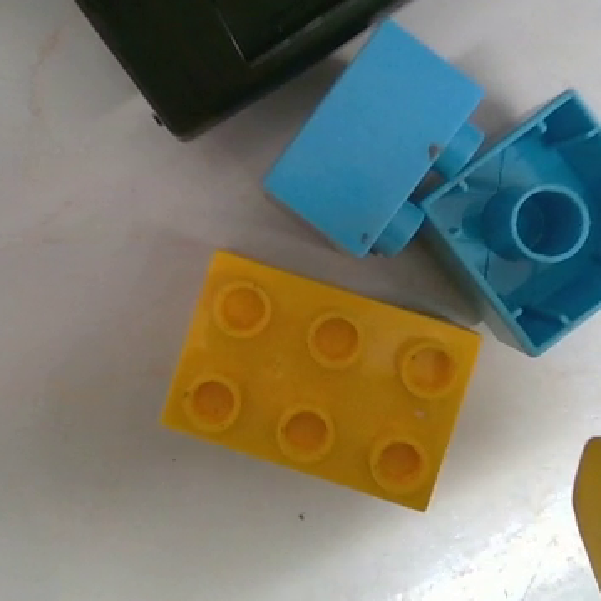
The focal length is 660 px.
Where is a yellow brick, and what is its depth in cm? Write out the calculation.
Pixel: (320, 380)
Endpoints: (188, 336), (454, 423)
Size in pixels = √((454 − 188)² + (423 − 336)²) = 280 px
Actual size ≈ 4.7 cm
Depth = focal length × actual size ÷ size in pixels = 660 × 4.7 ÷ 280 = 11.1 cm
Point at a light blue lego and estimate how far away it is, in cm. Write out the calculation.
Pixel: (390, 123)
Endpoints: (322, 230), (446, 62)
Size in pixels = √((446 − 322)² + (230 − 62)²) = 209 px
Actual size ≈ 3.1 cm
Depth = focal length × actual size ÷ size in pixels = 660 × 3.1 ÷ 209 = 9.8 cm
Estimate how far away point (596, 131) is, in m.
0.105
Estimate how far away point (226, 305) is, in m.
0.111
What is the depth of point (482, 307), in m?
0.114
